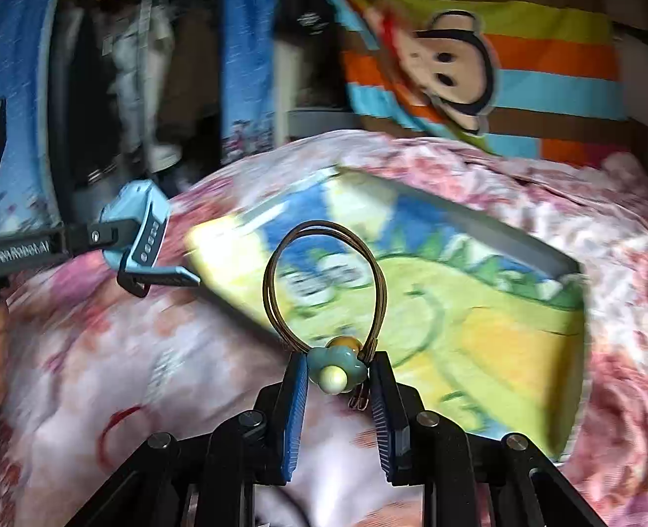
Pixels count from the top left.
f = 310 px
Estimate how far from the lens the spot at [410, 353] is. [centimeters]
22.3
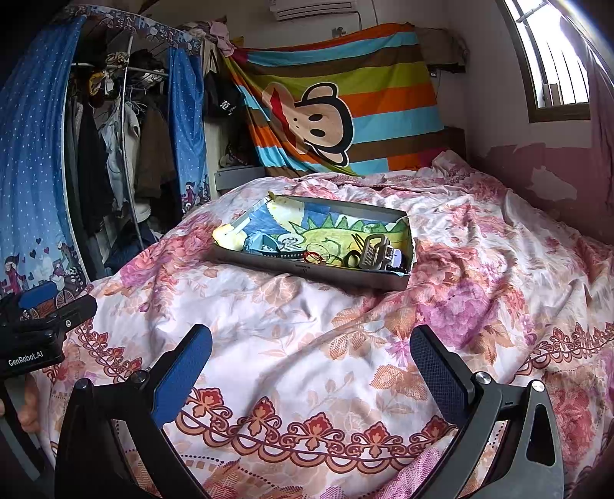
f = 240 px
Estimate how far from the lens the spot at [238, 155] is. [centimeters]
149.4
